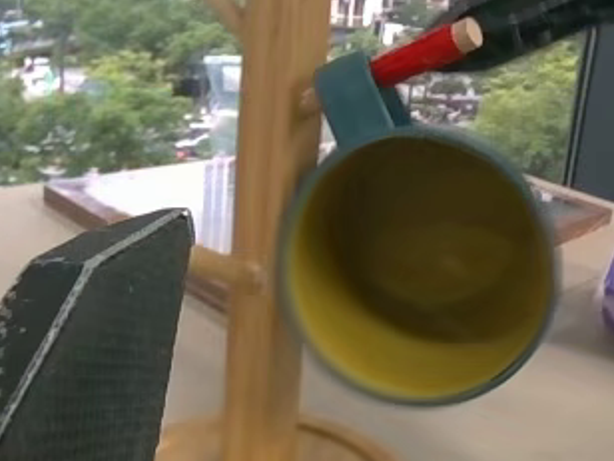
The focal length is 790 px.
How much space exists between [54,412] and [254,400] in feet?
0.705

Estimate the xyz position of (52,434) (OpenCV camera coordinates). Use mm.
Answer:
(-21, 17, 68)

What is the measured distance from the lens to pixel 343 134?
23.7 cm

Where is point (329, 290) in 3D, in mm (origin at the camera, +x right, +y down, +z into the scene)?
(8, 20, 263)

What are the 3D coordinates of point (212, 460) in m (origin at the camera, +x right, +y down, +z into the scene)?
(-0.036, 0.089, 0.318)

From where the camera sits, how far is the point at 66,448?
0.070 metres

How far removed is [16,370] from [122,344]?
0.64 inches

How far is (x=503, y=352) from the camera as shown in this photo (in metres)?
0.235

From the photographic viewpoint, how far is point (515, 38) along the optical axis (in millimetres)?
238

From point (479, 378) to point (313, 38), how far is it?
113 mm

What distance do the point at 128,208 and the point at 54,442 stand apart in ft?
1.738

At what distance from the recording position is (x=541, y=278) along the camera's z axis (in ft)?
0.772

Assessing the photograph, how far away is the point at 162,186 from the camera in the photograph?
0.637m

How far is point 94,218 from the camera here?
57.5 centimetres

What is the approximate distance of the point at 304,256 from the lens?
0.251 metres

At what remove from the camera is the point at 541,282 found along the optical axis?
0.769 feet

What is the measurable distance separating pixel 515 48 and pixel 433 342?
0.099 metres
